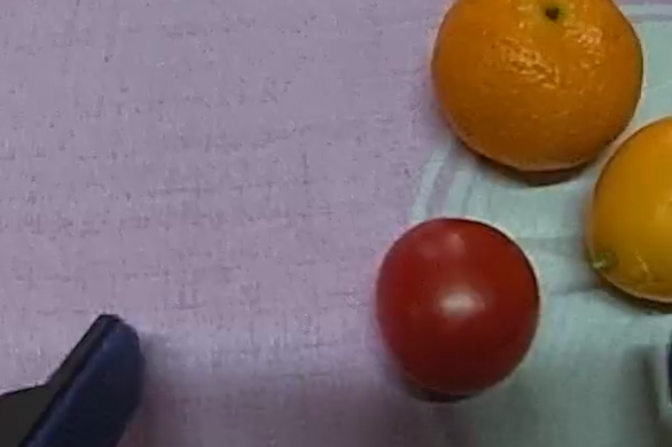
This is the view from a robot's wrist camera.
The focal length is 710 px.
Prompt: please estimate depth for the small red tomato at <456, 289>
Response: About 10.9 cm.

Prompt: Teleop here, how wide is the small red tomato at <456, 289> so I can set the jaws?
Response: About 2.6 cm, judging by the image.

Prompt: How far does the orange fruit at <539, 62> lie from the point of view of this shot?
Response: Close to 13.1 cm.

